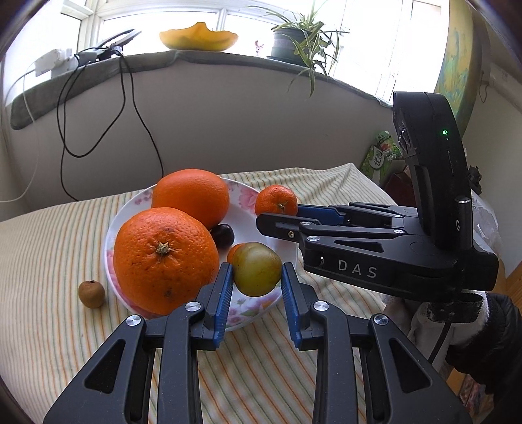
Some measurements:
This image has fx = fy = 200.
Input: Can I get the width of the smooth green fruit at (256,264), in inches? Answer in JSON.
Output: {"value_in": 1.1}
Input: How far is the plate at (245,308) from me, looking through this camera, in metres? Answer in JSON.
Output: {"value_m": 0.134}
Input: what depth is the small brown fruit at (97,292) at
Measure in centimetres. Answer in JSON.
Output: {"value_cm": 11.9}
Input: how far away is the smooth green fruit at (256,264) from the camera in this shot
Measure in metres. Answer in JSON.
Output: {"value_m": 0.109}
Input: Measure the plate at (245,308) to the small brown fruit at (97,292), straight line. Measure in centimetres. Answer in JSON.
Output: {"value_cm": 12.6}
